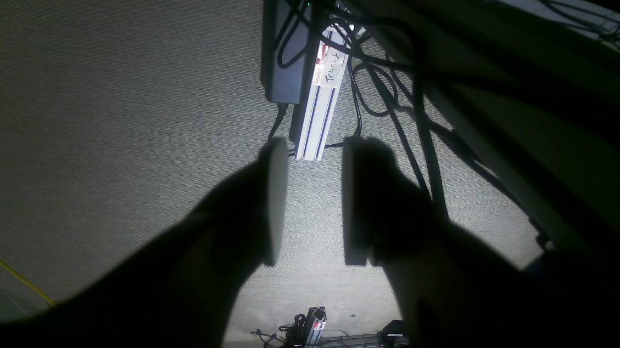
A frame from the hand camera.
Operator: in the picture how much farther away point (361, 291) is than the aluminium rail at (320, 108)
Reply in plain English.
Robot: Point (361, 291) is more remote from the camera than the aluminium rail at (320, 108) by 619 millimetres.
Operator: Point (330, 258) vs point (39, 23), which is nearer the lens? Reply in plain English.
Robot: Out of point (330, 258) and point (39, 23), closest to the camera is point (39, 23).
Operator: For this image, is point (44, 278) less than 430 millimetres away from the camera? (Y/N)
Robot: N
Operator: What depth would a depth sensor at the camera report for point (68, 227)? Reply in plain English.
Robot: The camera's distance to point (68, 227) comes out to 838 millimetres.
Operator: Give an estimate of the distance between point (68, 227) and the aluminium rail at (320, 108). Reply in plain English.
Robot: The distance of point (68, 227) from the aluminium rail at (320, 108) is about 768 millimetres.
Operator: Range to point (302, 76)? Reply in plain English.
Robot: Point (302, 76) appears at a camera distance of 570 millimetres.
